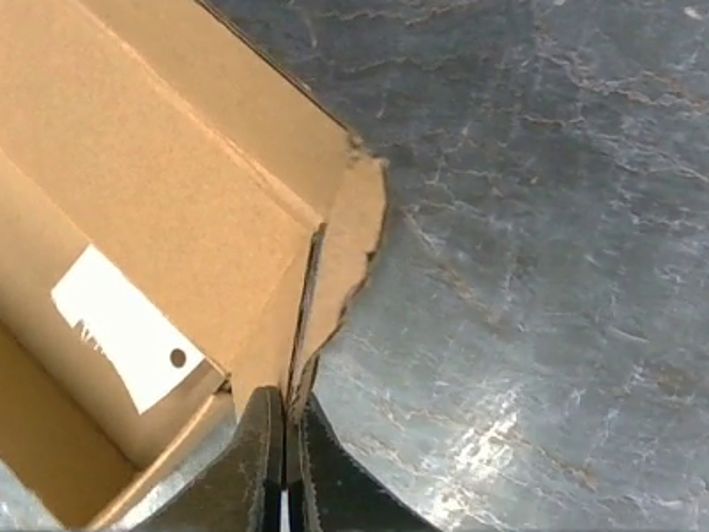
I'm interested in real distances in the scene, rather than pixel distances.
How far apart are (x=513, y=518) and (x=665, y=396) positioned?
66mm

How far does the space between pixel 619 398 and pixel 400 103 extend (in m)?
0.116

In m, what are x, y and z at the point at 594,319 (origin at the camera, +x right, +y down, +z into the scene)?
(0.074, 0.017, 0.220)

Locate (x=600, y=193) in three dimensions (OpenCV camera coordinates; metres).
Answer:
(0.073, -0.021, 0.214)

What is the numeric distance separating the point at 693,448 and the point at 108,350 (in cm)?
21.3

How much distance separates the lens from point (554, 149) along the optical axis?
8.49 inches

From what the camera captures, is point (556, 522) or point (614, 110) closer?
point (614, 110)

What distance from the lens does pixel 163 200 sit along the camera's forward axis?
0.180 m

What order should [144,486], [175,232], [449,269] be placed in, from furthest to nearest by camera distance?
[144,486] > [449,269] > [175,232]

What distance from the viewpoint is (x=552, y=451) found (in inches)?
9.11

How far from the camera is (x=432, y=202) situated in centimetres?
22.9

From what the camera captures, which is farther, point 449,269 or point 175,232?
point 449,269

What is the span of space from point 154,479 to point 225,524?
191 mm

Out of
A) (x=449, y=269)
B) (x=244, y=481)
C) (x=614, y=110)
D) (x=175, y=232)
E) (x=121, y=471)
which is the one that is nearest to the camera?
(x=244, y=481)

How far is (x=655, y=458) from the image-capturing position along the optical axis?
8.75 inches

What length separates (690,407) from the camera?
21.7cm

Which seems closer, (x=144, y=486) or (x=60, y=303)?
(x=144, y=486)

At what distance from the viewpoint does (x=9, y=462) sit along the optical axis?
250 mm

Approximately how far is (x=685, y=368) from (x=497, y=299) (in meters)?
0.059

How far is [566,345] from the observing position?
224 millimetres

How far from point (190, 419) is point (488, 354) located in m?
0.116

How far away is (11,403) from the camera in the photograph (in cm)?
26.7

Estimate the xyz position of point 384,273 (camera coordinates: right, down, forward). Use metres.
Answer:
(0.010, 0.003, 0.238)
